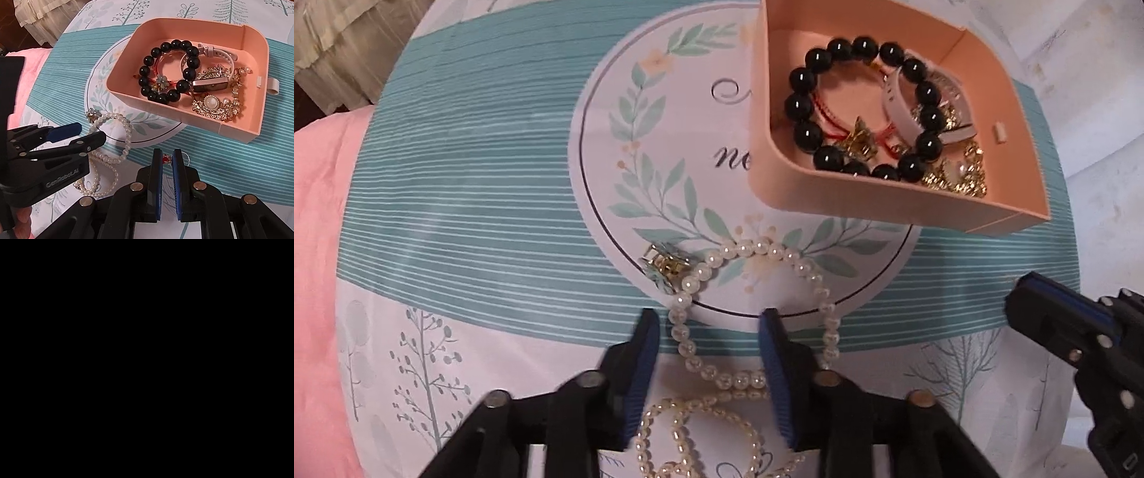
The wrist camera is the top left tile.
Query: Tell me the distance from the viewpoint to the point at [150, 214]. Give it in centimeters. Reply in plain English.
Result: The estimated depth of the point at [150, 214] from the camera is 7 cm.
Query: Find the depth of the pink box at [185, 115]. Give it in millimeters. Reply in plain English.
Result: From the lens, the pink box at [185, 115] is about 158 mm away.
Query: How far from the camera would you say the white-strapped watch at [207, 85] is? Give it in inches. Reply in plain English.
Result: The white-strapped watch at [207, 85] sits 7 in from the camera.
